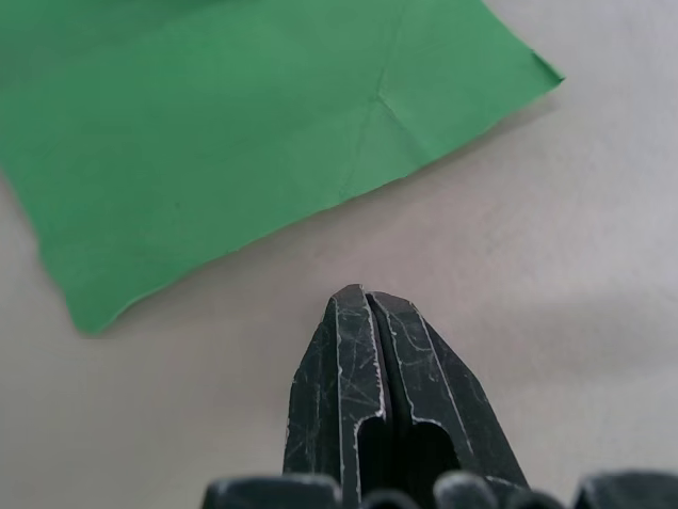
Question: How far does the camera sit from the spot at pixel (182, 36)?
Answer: about 13.4 cm

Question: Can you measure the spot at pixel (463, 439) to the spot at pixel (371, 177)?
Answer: about 7.9 cm

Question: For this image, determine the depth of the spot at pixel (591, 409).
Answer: about 10.3 cm

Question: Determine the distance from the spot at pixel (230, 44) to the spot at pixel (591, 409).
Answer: about 14.8 cm

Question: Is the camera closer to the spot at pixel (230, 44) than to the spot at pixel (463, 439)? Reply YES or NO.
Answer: NO

